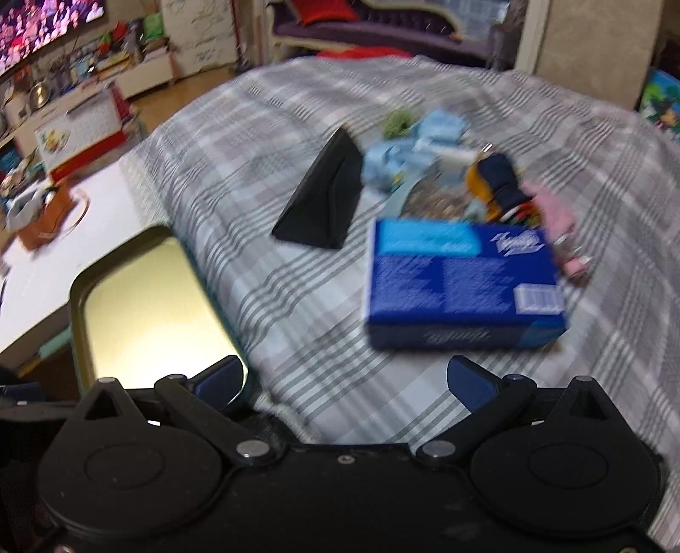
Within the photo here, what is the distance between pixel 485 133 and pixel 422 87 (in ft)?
0.494

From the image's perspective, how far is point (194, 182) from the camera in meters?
0.410

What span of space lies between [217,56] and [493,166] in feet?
9.285

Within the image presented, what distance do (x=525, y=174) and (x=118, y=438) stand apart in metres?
0.487

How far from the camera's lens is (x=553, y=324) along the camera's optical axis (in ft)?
0.635

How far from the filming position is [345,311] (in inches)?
10.87

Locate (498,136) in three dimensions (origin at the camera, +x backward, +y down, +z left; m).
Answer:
(-0.473, -0.255, -0.264)

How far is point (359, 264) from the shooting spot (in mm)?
301

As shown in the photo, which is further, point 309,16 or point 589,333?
point 309,16

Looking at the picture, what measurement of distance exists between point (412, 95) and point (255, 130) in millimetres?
277

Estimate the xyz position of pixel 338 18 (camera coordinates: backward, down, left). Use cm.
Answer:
(-154.3, -171.3, 6.6)

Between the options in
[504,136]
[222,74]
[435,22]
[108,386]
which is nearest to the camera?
[108,386]

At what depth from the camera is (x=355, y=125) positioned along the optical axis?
45.3 cm

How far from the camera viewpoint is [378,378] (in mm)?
247

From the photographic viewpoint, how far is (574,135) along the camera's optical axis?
46.1 cm

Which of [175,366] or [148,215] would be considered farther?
[148,215]

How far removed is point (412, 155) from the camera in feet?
1.037

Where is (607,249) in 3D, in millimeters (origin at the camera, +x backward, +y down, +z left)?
(-304, -41, -329)

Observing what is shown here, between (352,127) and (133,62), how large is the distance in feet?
8.031

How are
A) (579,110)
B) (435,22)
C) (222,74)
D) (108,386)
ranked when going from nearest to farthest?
(108,386) < (579,110) < (435,22) < (222,74)

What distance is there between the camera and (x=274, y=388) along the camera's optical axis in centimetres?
25.0

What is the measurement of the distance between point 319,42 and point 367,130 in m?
1.626

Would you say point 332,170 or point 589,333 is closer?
point 589,333
